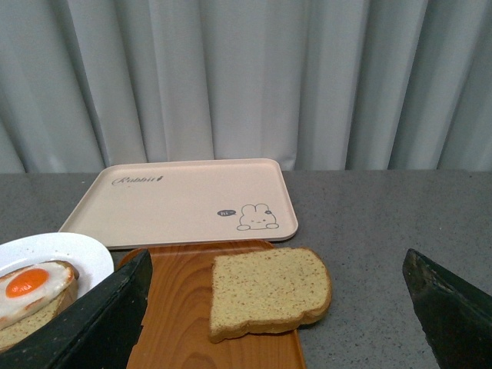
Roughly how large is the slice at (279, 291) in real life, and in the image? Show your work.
Real size ≈ 13.8 cm
Endpoints: (212, 299), (330, 285)
Size in pixels = sqrt((330 - 212)^2 + (299 - 285)^2) = 119 px
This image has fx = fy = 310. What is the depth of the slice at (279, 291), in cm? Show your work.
Depth = focal length * real size / size in pixels = 310 * 13.8 / 119 = 35.9 cm
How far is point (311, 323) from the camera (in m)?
0.35
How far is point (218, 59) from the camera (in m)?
0.56
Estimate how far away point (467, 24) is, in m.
0.52
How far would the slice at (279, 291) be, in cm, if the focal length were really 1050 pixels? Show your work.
Depth = focal length * real size / size in pixels = 1050 * 13.8 / 119 = 121.8 cm
